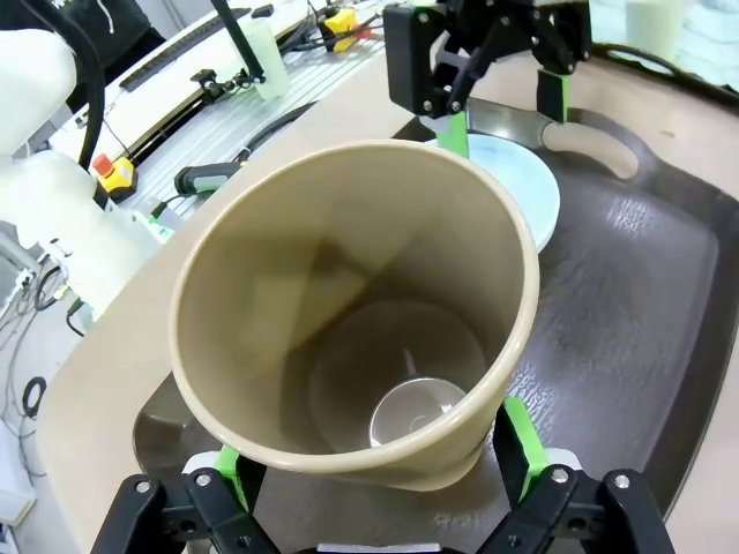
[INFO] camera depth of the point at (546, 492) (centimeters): 8.5
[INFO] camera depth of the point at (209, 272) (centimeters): 10.9
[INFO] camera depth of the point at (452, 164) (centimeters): 10.1
